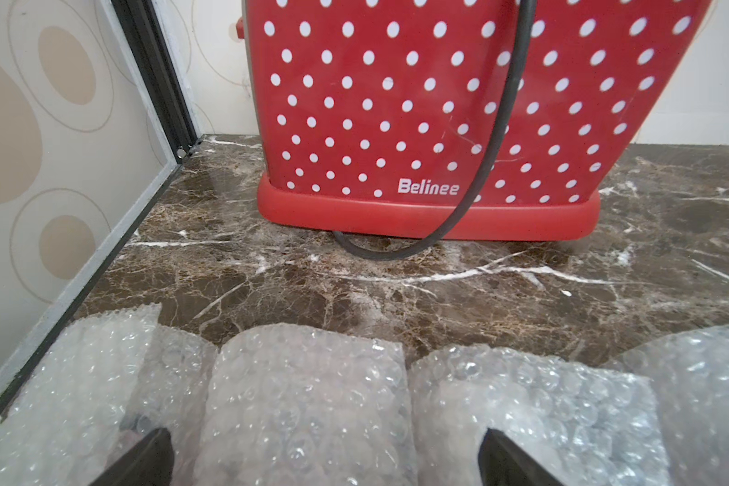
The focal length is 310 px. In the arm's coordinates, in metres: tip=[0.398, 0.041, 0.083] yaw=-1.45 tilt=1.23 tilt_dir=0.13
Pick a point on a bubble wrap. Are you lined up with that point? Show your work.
Bubble wrap: at (307, 469)
Where the gripper would land if lowered straight down: (327, 454)
Offset right in the picture ≈ -0.007 m
Offset up in the picture ≈ -0.004 m
Picture right, in the arm's axes = (cos(yaw), sin(yaw)) = (cos(-1.45), sin(-1.45)) = (0.121, -0.993)
Picture up, in the arm's axes = (-sin(yaw), cos(yaw)) = (0.993, 0.121)
Move = offset right × picture right + offset up × picture up = -0.007 × (0.121, -0.993) + (-0.004) × (0.993, 0.121) = (-0.005, 0.006) m
Target = tip + move = (0.398, 0.041) + (-0.005, 0.006) = (0.393, 0.047) m
Distance to move = √((-0.005)² + 0.006²) = 0.008 m
Lined up (within 0.02 m)? 0.008 < 0.02, so yes
